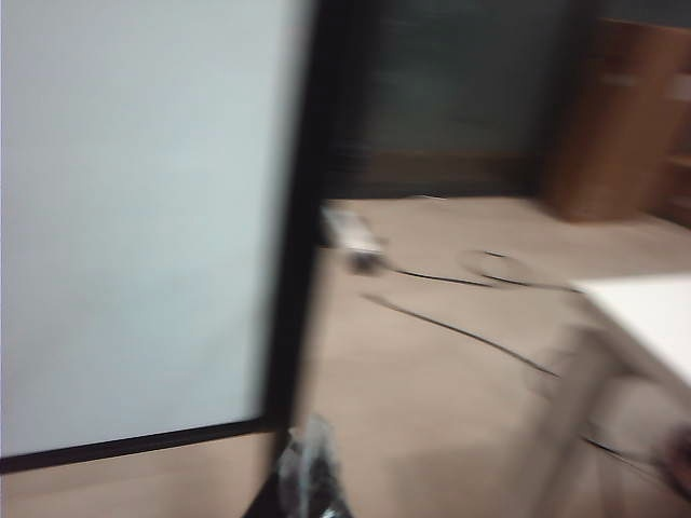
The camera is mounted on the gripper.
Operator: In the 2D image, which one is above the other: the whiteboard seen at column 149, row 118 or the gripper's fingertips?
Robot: The whiteboard seen at column 149, row 118
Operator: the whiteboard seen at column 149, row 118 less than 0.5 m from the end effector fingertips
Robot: Yes
